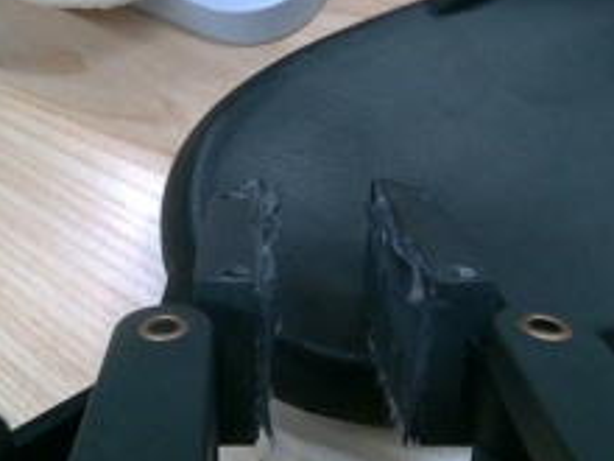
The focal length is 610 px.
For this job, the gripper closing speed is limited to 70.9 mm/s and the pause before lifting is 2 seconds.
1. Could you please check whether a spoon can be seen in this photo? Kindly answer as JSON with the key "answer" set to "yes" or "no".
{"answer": "no"}
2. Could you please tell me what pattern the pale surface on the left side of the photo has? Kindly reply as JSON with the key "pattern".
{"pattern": "wood grain"}
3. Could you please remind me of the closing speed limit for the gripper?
70.9 mm/s
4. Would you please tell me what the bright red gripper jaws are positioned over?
The gripper jaws are actually black, and they are over a dark, leather-like item with a rounded edge.
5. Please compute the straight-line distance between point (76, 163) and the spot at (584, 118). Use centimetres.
My estimate is 11.9 cm.
